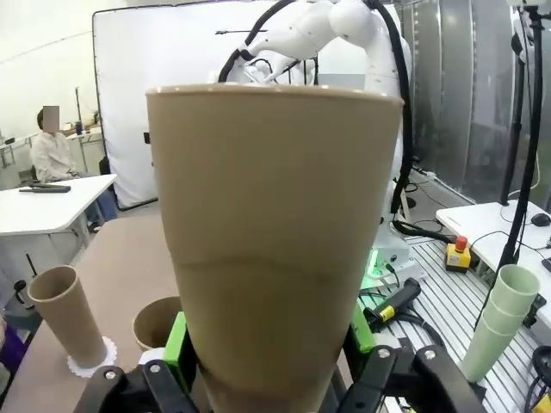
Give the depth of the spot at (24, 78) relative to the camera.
Somewhere near 276.3 centimeters.
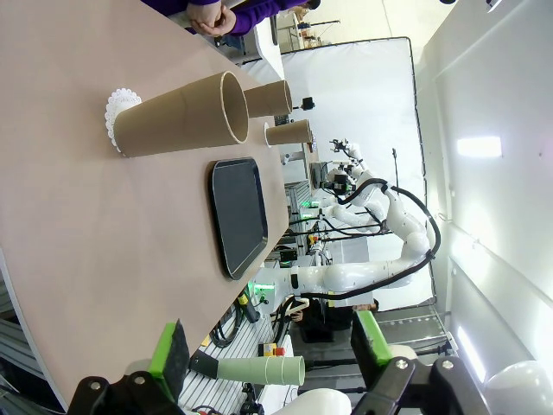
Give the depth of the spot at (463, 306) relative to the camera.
Somewhere near 334.7 centimeters.
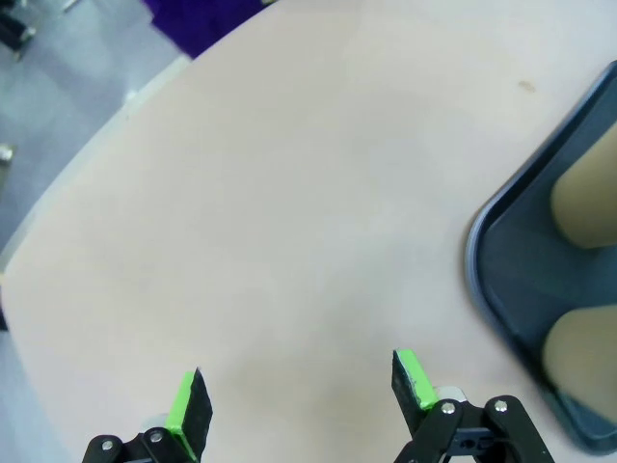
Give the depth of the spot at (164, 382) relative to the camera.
Somewhere near 25.8 centimeters.
